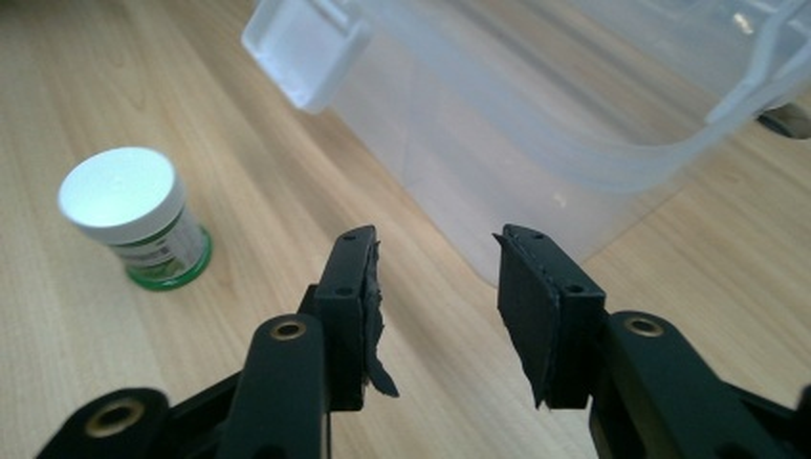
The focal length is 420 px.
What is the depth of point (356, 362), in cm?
7.4
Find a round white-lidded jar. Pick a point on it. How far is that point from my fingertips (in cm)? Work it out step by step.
Where the fingertips would meet: pixel (437, 253), depth: about 11.2 cm
Round white-lidded jar: pixel (123, 192), depth: about 15.8 cm
Ahead = object depth - fingertip depth = 15.8 - 11.2 = 4.6 cm
Right of the fingertips: about -11.6 cm
Down from the fingertips: about -2.1 cm
Straight-line distance = sqrt(ahead^2 + right^2 + down^2) = sqrt(4.6^2 + (-11.6)^2 + (-2.1)^2) = 12.7 cm
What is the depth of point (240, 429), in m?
0.05
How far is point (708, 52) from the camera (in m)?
0.35
